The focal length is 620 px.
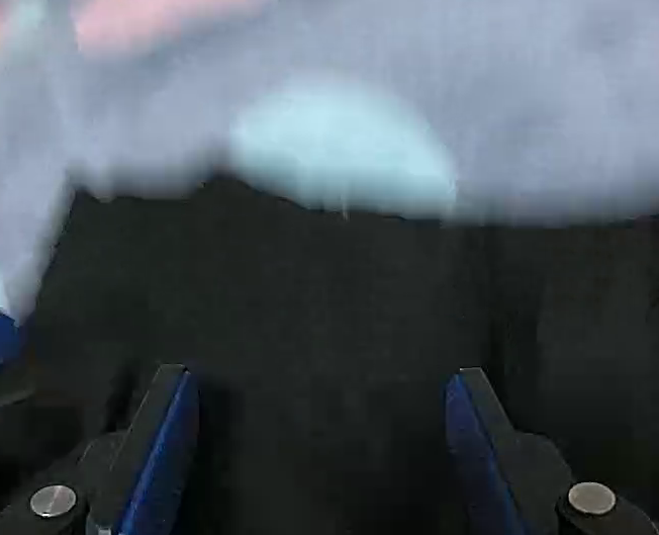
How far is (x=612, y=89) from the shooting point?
347 millimetres

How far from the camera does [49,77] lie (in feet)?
1.73

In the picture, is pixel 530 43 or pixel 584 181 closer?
pixel 584 181

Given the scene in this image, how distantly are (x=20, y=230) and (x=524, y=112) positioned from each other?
359 millimetres

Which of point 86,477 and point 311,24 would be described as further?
point 311,24

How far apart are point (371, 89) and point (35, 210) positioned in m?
0.26

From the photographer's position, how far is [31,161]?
0.46 meters

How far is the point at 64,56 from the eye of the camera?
54.1 cm

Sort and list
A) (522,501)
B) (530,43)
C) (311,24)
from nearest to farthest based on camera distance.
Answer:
(522,501) < (530,43) < (311,24)

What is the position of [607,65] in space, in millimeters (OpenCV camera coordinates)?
(181, -128, 358)

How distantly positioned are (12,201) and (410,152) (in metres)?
0.31

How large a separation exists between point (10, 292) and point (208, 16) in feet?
0.94

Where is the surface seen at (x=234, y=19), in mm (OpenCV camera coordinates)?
(-80, -208, 491)

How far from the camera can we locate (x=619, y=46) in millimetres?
364

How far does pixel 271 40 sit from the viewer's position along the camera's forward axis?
0.46 meters

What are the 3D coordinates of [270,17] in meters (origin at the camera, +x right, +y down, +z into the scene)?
(-0.049, -0.205, 0.481)

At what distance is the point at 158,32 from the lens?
0.51 meters

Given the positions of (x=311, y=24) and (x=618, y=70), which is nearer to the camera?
(x=618, y=70)

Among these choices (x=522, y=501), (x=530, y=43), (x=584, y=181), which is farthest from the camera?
(x=530, y=43)

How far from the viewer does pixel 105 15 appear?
561 millimetres

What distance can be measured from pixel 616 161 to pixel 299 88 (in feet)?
0.72

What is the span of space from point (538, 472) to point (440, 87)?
341 mm

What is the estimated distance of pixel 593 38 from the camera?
1.224 ft
